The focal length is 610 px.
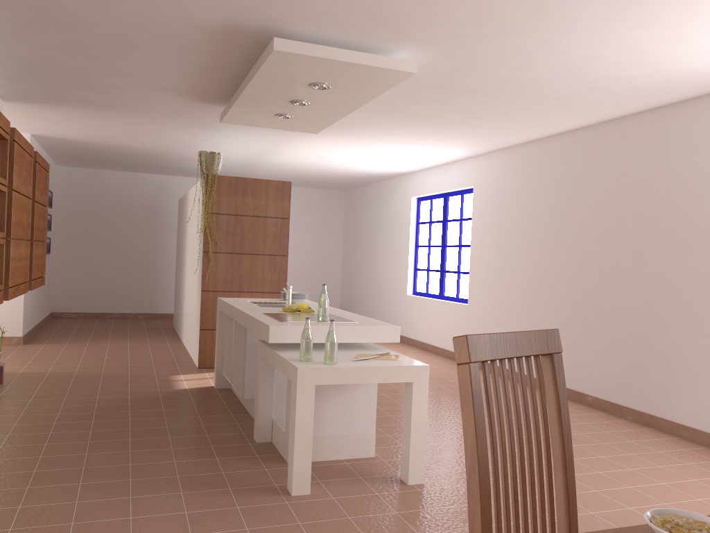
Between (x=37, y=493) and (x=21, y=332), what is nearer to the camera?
(x=37, y=493)

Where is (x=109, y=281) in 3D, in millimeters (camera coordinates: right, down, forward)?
(-4157, 252, 10400)

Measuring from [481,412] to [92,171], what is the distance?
10335 millimetres

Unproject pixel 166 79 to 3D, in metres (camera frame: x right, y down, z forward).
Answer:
(-1.44, -1.42, 4.68)

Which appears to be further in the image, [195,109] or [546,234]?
[546,234]

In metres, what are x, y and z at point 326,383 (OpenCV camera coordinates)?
(-0.15, 0.59, 3.13)

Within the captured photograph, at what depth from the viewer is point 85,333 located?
850 cm

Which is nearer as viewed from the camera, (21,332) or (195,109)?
(195,109)

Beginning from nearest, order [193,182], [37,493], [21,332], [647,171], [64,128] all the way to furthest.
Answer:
1. [37,493]
2. [647,171]
3. [64,128]
4. [21,332]
5. [193,182]

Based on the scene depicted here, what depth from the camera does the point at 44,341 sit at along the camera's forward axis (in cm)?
766

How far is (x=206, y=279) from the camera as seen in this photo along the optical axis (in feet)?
20.8

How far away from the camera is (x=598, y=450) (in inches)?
161

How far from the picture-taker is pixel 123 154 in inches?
335

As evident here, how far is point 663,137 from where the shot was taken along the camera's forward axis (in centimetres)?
478

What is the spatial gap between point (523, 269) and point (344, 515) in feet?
13.5

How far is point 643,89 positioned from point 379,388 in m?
3.32

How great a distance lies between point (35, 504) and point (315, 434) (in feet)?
4.81

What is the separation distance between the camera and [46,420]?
4.21m

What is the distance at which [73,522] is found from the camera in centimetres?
268

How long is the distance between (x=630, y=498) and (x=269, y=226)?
4377 millimetres

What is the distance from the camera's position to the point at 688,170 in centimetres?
456

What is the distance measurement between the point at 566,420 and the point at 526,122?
4.58 m

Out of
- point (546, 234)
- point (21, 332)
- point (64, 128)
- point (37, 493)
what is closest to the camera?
point (37, 493)
